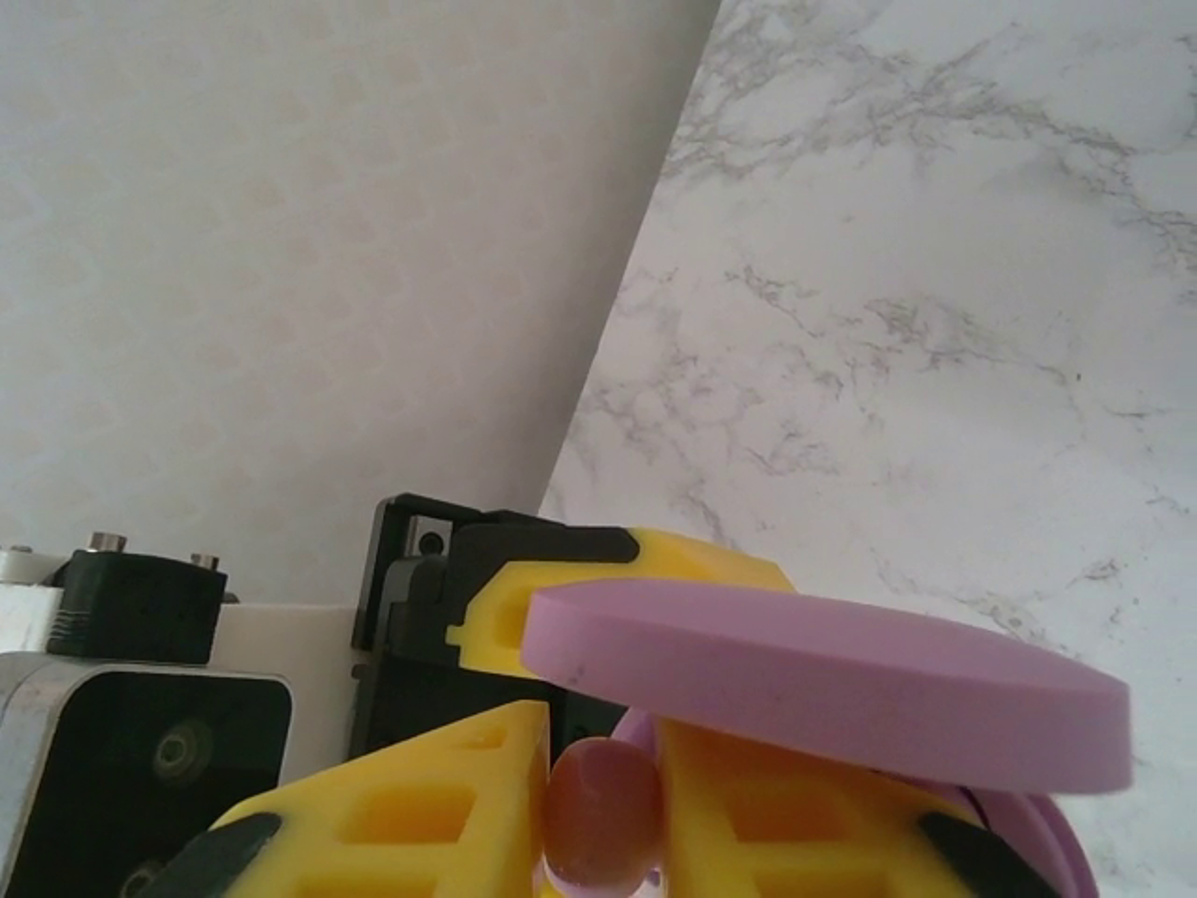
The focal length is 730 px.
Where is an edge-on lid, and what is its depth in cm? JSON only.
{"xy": [887, 691], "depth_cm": 5.2}
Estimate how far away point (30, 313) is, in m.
0.513
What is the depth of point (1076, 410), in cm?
34.2
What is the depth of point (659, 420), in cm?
59.6
